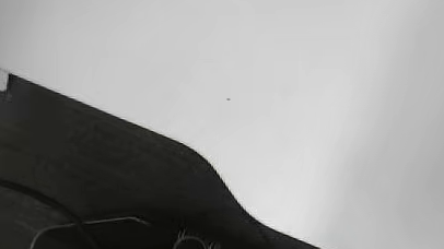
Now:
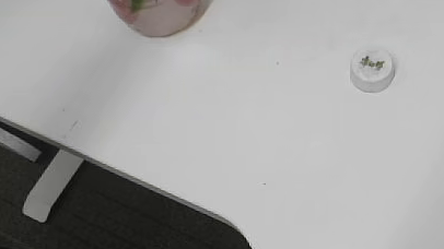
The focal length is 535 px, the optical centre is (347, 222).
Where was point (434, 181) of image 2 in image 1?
[434, 93]
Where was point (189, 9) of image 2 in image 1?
out of view
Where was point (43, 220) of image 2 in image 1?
[5, 89]
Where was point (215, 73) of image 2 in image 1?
out of view
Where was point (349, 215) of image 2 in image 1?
[334, 140]
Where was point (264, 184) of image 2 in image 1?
[230, 104]
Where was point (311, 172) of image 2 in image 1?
[285, 86]
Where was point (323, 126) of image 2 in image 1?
[296, 24]
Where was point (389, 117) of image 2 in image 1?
[378, 8]
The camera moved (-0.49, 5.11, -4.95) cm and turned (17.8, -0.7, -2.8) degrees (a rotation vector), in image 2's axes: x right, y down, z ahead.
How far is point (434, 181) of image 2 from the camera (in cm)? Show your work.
Same point in image 1: (434, 93)
Lens distortion: small
Corrected for the turn = (434, 93) rotated by (-17.8, 0.7, 2.8) degrees = (441, 266)
Shift in y = 266 − 181 = 85 px
Pixels from centre = 266 − 222 = 44 px
Depth = (focal length × move down − pixels from centre × move ahead) / shift = (535 × 5.11 − 44 × (-4.95)) / 85 = (2733.85 − (-217.8)) / 85 = 2951.65 / 85 = 34.7 cm
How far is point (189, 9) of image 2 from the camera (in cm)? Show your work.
Same point in image 1: out of view, so can't triangulate
Estimated depth ≈ 38.5 cm
